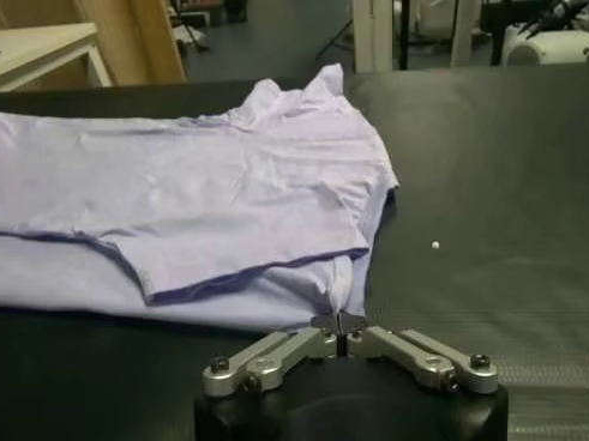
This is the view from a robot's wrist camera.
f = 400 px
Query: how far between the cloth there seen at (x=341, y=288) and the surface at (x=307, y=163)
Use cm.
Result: About 16.6 centimetres.
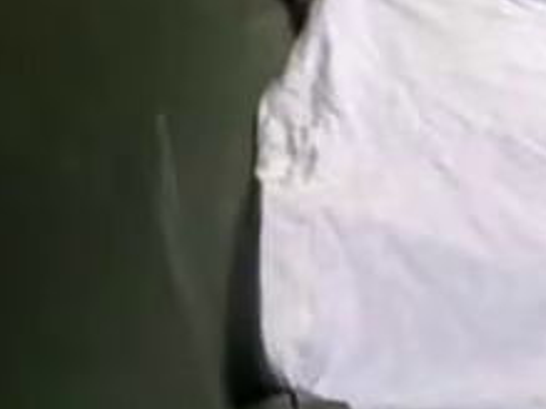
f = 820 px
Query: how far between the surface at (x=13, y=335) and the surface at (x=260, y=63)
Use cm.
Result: About 21.1 centimetres.
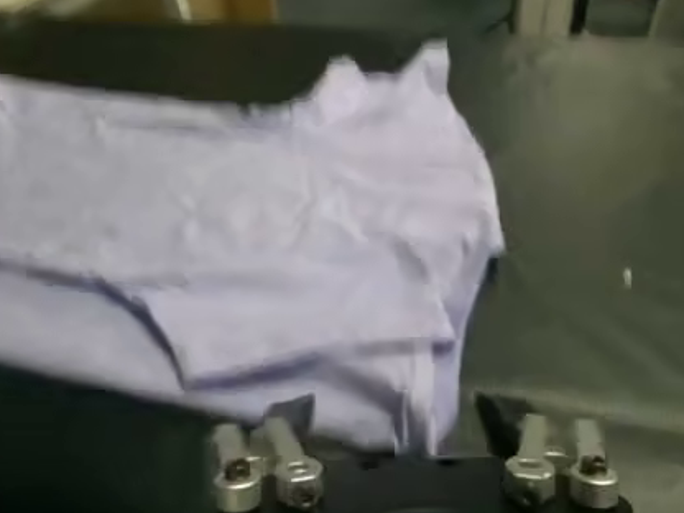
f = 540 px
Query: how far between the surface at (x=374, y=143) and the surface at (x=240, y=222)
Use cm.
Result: About 13.8 centimetres.
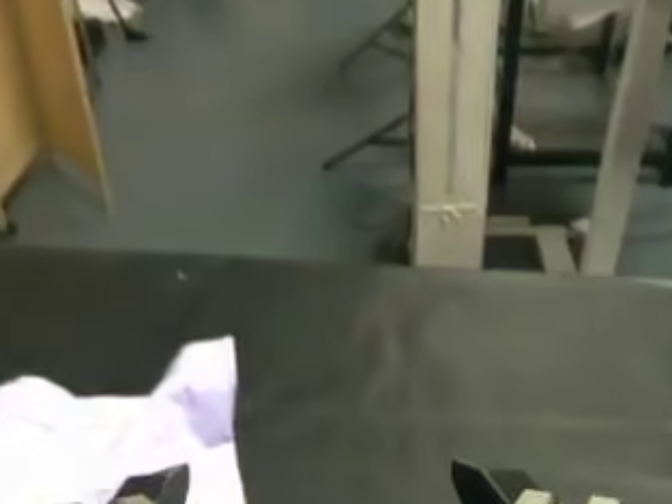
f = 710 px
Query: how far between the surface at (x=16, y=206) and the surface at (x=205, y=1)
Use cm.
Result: About 258.9 centimetres.
